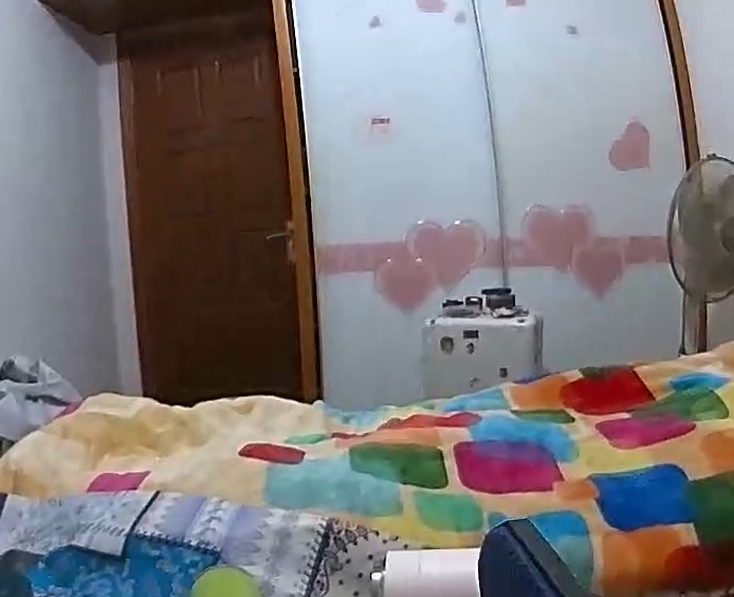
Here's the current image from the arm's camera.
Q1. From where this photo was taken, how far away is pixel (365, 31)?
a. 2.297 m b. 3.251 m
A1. a.

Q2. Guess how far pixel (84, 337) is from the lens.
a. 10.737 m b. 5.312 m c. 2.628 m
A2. c.

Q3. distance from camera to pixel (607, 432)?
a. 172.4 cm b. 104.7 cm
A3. b.

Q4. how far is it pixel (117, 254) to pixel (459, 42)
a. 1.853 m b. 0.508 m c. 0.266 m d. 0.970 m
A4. a.

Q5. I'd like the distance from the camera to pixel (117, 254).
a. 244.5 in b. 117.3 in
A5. b.

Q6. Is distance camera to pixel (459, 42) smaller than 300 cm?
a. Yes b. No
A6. a.

